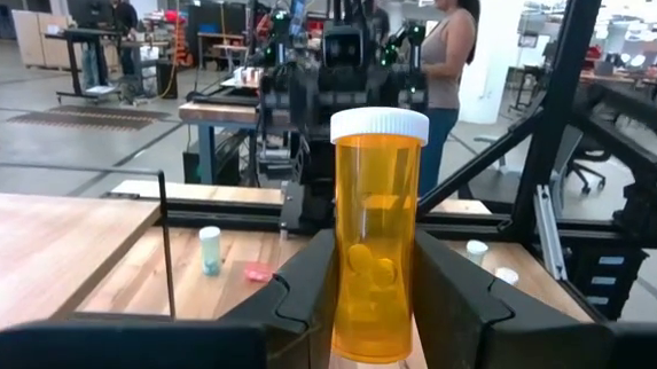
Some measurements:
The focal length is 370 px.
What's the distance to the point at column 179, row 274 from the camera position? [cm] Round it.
50 cm
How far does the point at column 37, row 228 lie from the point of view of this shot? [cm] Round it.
31 cm
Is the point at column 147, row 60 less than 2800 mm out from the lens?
no
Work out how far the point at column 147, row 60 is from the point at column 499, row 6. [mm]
4010 mm
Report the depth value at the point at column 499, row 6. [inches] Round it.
143 in
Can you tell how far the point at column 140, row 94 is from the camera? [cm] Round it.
471 cm
